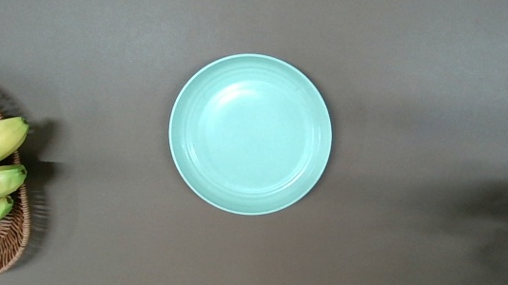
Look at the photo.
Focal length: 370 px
Q1. How much is the width of the plate? [m] No need to be exact.
A1. Something like 0.20 m.

Q2. From where this photo was taken, how far away is the plate? [m] No need to be exact.
A2. The plate sits about 0.47 m away.

